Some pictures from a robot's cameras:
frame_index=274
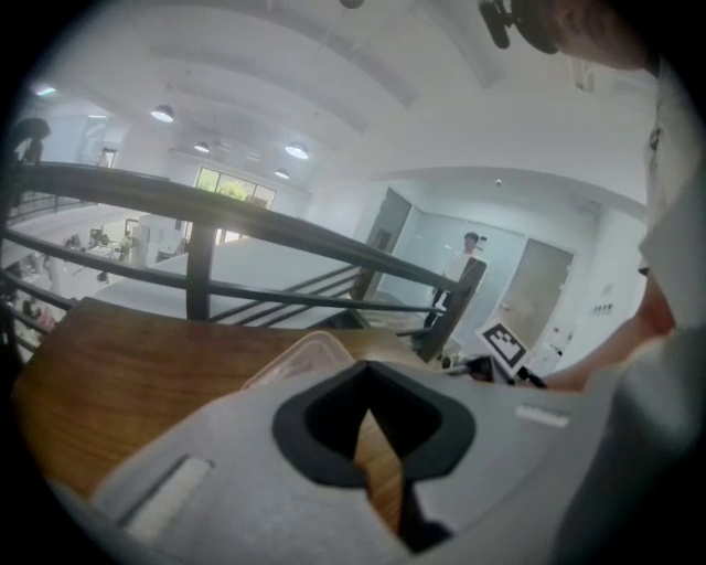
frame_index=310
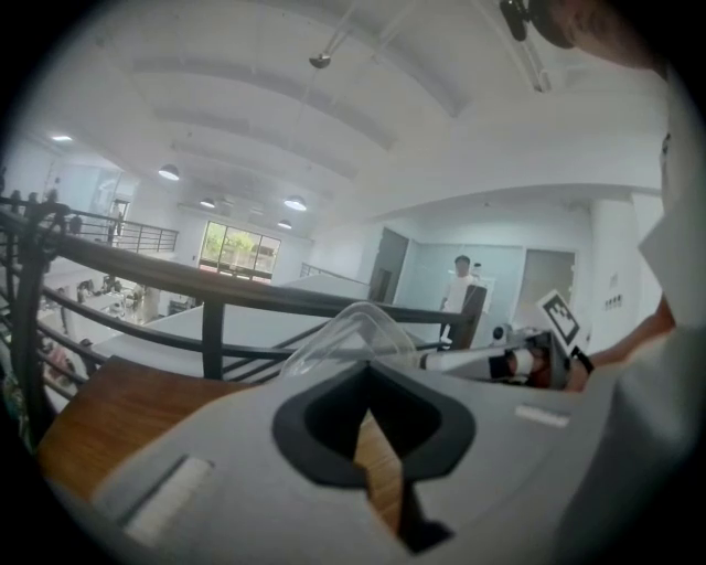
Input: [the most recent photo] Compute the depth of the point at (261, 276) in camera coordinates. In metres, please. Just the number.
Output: 6.28
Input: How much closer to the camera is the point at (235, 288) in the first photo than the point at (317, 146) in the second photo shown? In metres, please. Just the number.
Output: 2.76
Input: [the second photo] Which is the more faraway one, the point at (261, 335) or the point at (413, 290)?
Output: point at (413, 290)
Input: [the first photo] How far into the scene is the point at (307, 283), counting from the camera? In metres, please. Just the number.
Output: 2.04
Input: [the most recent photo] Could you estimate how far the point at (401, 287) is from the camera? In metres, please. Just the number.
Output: 4.53
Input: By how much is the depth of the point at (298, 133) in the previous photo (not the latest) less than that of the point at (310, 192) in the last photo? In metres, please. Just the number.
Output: 1.29
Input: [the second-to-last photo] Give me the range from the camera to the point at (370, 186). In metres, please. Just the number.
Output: 3.20
